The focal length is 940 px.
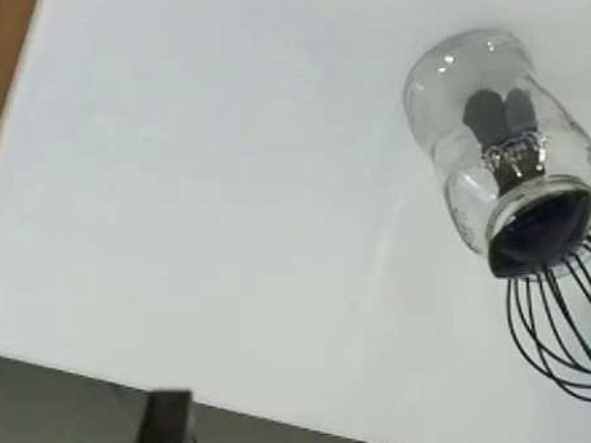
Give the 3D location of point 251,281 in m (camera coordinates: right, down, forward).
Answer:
(-0.033, 0.046, 0.715)

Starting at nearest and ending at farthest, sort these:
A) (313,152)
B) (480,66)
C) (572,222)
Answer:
(572,222)
(480,66)
(313,152)

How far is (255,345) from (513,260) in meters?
0.318

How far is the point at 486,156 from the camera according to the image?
0.513m

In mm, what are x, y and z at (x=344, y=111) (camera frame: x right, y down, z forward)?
(33, -73, 643)

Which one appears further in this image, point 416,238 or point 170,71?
point 416,238

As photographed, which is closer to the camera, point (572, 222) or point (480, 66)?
point (572, 222)

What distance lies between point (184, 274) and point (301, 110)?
0.515 feet

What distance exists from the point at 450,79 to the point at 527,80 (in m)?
0.047

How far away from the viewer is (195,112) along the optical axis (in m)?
0.631

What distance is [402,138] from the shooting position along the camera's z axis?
0.661 m

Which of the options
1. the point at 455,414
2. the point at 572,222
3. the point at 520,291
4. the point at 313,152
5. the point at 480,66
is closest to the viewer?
the point at 572,222

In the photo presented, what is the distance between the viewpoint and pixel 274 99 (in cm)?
63.2

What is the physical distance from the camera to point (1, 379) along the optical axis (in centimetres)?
129.2

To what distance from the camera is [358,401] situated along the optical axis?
80.2cm

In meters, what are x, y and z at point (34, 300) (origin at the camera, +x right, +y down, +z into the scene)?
(-0.195, 0.059, 0.700)

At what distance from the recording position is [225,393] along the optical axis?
0.778 metres

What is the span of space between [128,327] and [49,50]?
0.752 ft

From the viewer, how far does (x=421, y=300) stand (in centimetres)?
74.6

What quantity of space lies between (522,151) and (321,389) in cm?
35.1

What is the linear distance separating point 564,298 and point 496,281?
60 millimetres

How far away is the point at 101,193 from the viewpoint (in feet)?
2.154

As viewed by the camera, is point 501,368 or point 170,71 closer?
point 170,71
